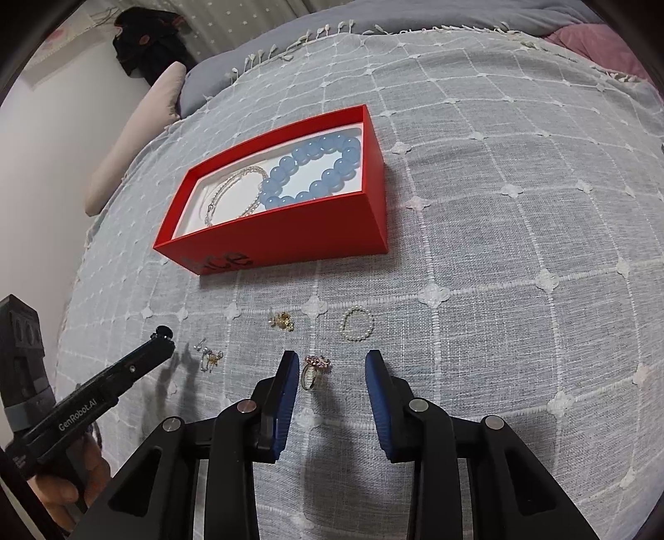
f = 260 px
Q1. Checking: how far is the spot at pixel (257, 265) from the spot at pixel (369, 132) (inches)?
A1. Just about 4.9 in.

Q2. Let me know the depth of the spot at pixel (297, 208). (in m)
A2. It's roughly 0.123 m from the lens.

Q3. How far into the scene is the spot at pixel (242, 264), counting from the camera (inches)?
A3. 7.6 in.

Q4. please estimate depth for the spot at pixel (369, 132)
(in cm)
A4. Its depth is about 14.2 cm.

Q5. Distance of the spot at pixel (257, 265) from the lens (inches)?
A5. Looks like 7.5 in.

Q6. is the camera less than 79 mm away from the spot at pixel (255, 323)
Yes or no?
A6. no

